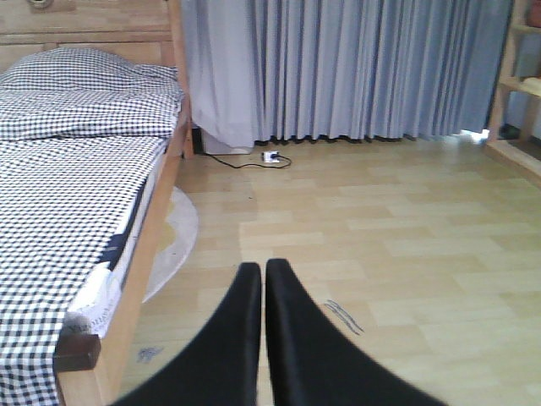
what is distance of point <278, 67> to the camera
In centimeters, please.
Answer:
~278.8cm
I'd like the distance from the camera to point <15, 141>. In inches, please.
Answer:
~62.9in
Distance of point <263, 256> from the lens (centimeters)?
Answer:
~176.0cm
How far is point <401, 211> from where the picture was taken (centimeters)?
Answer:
~211.8cm
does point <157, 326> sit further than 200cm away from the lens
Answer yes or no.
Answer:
No
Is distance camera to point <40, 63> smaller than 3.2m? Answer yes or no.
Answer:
Yes
